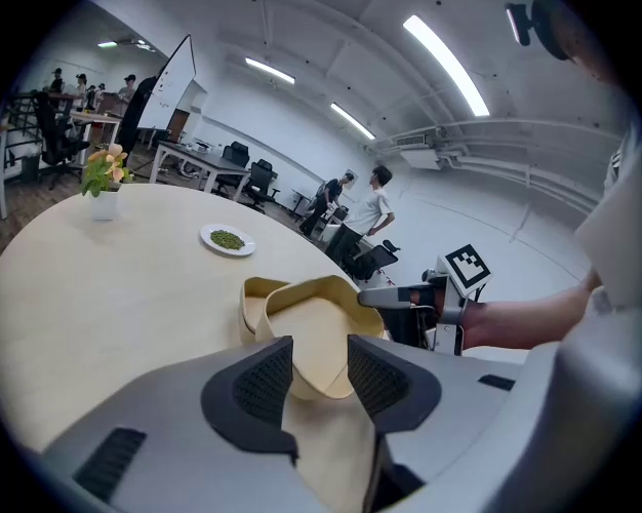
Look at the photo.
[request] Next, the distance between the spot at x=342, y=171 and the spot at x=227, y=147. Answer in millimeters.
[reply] roughly 3404mm
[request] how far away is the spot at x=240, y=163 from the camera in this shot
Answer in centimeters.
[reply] Approximately 270.8cm.
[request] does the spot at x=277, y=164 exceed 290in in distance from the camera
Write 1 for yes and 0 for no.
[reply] 0
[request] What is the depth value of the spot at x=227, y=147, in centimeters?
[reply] Looks like 239.9cm.
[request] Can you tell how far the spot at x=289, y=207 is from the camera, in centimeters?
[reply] Close to 486.2cm.
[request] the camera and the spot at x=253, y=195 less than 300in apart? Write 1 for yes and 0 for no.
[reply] 1
